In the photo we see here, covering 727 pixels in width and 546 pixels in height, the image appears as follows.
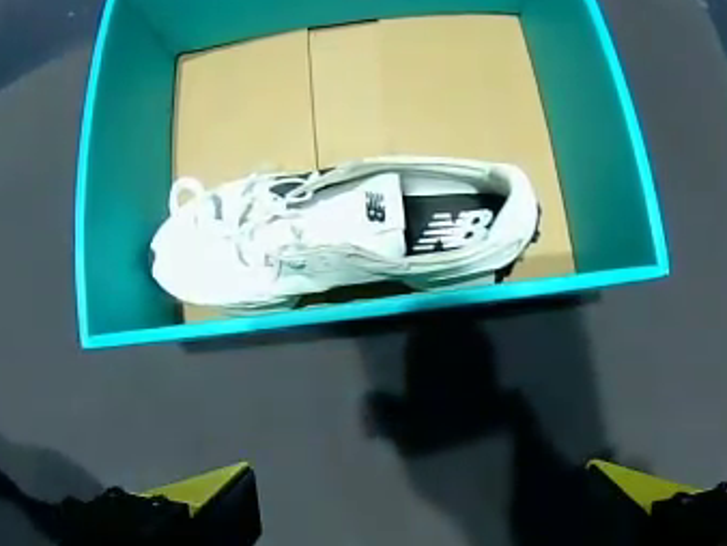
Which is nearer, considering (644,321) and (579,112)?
(579,112)

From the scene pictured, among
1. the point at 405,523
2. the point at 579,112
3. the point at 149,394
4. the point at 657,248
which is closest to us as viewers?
the point at 657,248

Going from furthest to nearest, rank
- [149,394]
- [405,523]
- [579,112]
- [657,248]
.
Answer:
1. [149,394]
2. [405,523]
3. [579,112]
4. [657,248]

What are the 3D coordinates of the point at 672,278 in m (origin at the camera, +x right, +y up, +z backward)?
(0.290, 0.000, -0.361)

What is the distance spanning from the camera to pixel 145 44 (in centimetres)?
35.0

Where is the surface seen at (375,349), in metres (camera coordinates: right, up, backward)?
(0.009, -0.063, -0.376)

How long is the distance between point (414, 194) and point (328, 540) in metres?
0.31

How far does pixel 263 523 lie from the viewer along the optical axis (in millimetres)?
366

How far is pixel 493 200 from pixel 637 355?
0.20m

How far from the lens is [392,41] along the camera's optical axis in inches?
15.81

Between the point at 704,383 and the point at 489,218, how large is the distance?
0.28 metres

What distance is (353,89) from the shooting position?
0.40 metres

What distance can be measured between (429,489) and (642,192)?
29.0cm

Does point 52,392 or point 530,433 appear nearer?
point 530,433

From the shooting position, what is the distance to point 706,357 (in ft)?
1.14

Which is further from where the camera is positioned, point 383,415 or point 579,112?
point 383,415

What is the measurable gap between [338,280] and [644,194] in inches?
7.95

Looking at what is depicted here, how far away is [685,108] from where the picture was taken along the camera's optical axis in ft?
1.24

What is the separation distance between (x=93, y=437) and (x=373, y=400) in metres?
0.30

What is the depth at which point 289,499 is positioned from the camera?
1.204 feet

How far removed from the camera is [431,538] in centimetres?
35.2

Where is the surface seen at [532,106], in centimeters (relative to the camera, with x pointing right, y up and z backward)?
(15.2, 15.8, -38.5)

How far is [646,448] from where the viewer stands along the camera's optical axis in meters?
0.34
